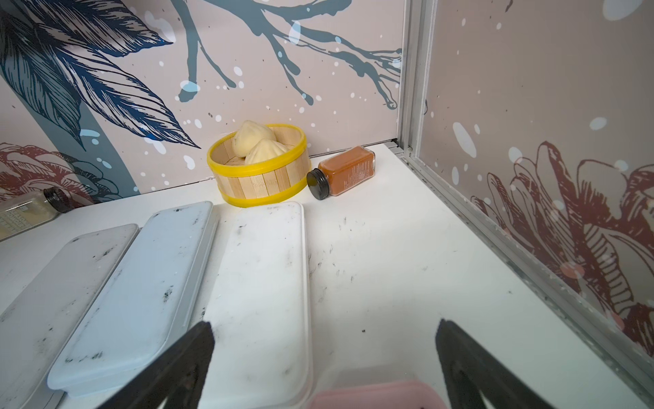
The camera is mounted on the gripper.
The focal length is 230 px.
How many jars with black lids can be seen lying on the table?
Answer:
There are two jars with black lids.
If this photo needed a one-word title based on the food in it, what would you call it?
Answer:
Dumplings
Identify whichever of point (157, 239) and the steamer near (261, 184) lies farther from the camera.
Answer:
The steamer near (261, 184)
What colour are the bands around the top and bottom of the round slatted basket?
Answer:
Bright yellow
